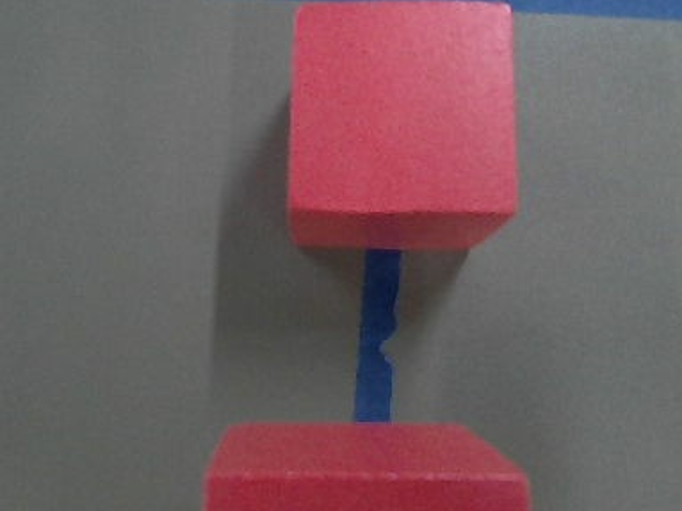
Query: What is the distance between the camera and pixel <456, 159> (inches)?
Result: 7.2 inches
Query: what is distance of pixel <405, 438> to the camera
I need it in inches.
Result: 6.4 inches
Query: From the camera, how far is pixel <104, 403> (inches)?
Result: 8.7 inches
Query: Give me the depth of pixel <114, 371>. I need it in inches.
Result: 8.7 inches
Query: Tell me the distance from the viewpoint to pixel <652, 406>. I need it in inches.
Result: 8.8 inches
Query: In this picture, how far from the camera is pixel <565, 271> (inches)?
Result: 9.0 inches
